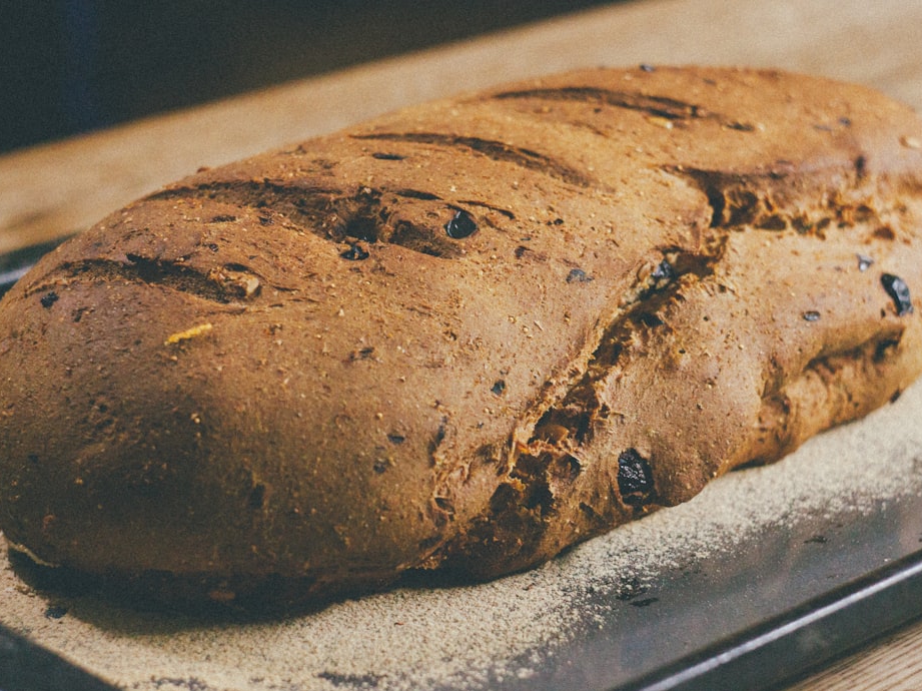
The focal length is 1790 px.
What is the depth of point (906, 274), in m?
0.495
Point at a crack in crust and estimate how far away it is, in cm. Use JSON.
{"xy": [338, 213], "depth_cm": 45.0}
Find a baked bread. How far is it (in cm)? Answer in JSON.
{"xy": [467, 330], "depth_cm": 42.6}
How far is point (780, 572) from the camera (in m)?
0.436
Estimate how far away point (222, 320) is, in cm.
41.9
